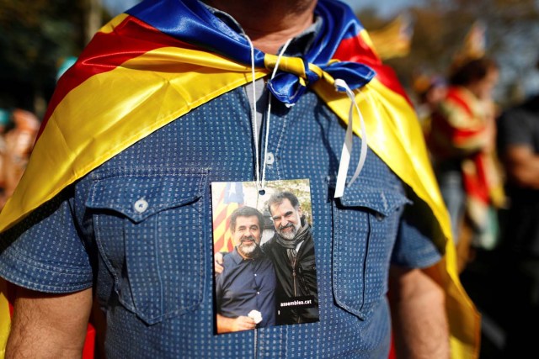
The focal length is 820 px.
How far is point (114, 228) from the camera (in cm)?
168.1
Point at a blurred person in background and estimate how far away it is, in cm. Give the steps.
Location: (468, 154)
Edge pixels: (463, 266), (466, 60)
Apparent size = √((466 − 463)² + (266 − 60)²) = 206 px
Real size ≈ 122.0 cm
Distance from the camera = focal length × real size / apparent size = 820 × 122.0 / 206 = 485.6 cm
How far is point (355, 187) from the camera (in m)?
1.833
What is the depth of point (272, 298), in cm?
170.0
